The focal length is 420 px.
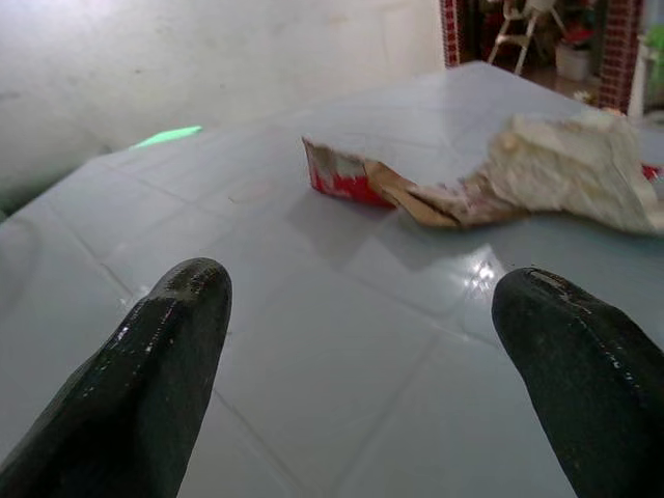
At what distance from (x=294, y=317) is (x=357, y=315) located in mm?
40

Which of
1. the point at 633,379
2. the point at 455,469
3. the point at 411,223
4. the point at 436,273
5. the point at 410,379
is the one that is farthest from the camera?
the point at 411,223

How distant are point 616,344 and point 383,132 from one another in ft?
1.681

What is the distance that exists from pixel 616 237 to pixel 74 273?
1.423 ft

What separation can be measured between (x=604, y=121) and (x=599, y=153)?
0.060ft

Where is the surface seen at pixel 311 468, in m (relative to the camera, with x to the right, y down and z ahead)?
(-0.009, 0.088, 0.169)

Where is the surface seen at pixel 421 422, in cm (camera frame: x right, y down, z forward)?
(3.7, 7.3, 17.6)

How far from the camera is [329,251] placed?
1.034ft

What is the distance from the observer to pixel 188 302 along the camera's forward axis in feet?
0.258

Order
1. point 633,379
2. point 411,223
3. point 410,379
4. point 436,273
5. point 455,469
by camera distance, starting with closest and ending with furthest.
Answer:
1. point 633,379
2. point 455,469
3. point 410,379
4. point 436,273
5. point 411,223

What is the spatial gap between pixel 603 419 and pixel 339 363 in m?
0.158

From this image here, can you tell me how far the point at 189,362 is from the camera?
0.075m

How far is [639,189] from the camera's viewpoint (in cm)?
24.7

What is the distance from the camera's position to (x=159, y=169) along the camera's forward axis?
649 mm

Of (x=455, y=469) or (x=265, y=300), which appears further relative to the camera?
(x=265, y=300)

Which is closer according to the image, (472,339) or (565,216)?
(472,339)

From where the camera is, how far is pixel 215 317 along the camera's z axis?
92 mm

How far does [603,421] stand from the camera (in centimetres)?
6.6

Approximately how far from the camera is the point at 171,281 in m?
0.088

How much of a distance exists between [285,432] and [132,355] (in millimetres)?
140

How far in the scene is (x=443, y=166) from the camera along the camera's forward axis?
1.338 ft

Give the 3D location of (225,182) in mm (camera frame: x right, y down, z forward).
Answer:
(-133, -83, 518)

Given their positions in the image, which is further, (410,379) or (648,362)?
(410,379)
